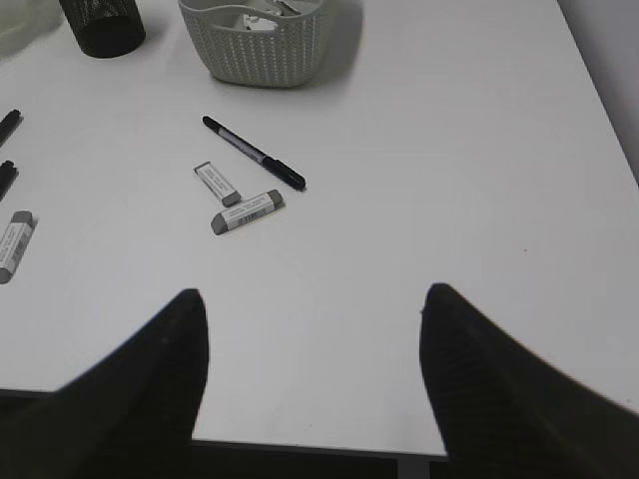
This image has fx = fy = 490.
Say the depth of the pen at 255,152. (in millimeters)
The camera is 463 mm from the pen at 255,152.
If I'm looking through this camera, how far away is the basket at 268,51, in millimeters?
Roughly 485 mm from the viewpoint.
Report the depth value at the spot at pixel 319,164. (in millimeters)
Estimated at 464 mm.
